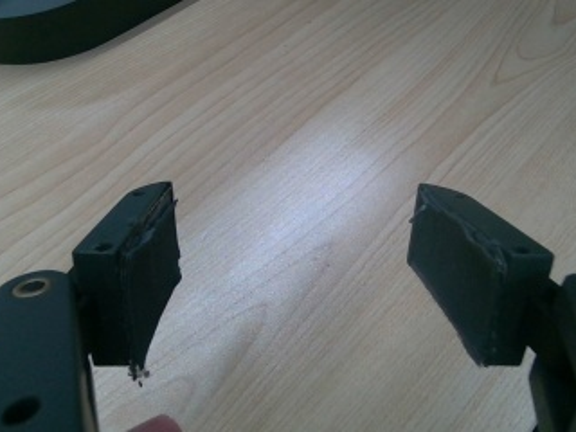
Compute the depth of the tray at x=24, y=35 in camera coordinates. Give it in cm.
20.8

does the spot at pixel x=371, y=65 exceed 30 cm in distance from the camera
Yes or no?
No

What's the range from the camera to the spot at pixel x=499, y=186? Give it in cm.
19.4

Is the spot at pixel x=350, y=234 nearer the camera than the spot at pixel x=303, y=413, or is it the reverse?
spot at pixel x=303, y=413

Camera distance of the spot at pixel x=128, y=74? Give it in cm.
22.0

What's the length of the vector from the tray at x=24, y=35 to the spot at pixel x=303, y=413? Give it in cm.
23.9

